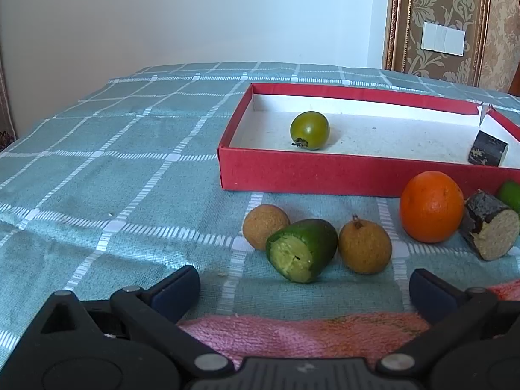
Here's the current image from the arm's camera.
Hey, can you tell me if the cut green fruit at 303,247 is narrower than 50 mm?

Yes.

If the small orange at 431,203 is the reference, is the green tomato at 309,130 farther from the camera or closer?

Farther.

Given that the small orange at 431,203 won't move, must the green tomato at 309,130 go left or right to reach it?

Right.

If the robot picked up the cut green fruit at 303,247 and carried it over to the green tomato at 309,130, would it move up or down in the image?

Up.

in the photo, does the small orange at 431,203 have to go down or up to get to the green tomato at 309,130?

Up.

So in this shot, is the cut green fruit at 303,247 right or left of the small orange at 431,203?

Left.

